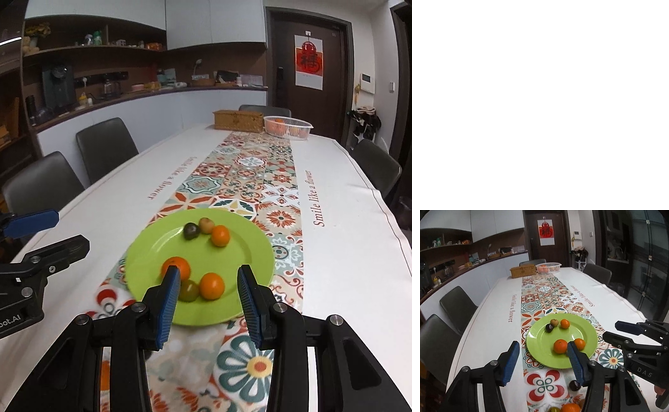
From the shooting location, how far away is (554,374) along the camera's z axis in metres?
0.22

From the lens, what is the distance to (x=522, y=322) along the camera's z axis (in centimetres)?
40.7

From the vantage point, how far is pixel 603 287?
0.63 m

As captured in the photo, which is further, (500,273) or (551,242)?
(551,242)

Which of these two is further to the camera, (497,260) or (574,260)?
(574,260)

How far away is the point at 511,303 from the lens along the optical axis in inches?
21.53

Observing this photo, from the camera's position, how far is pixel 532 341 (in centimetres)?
29.8

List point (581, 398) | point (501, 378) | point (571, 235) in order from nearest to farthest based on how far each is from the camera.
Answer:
point (501, 378)
point (581, 398)
point (571, 235)

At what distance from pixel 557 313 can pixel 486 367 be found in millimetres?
341

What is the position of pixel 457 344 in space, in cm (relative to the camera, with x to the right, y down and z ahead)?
(-67.2, 24.6, 56.1)

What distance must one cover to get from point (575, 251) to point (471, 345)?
7.565ft

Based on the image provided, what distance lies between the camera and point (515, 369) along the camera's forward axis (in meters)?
0.24

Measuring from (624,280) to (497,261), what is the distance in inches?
112.13

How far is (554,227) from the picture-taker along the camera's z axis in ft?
5.95

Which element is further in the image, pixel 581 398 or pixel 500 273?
pixel 500 273

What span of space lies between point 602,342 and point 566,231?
245.1 centimetres

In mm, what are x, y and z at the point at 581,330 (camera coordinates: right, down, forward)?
(122, 65, 326)

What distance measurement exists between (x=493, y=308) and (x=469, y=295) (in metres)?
0.92

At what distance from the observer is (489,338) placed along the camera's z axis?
34.9 cm

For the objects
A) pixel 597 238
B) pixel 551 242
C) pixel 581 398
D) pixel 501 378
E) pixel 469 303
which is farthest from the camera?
pixel 551 242

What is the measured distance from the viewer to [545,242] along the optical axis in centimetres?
200.4

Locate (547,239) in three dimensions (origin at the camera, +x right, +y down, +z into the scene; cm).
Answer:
(7.7, -163.7, 197.2)

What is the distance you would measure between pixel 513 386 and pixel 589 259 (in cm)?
233.0
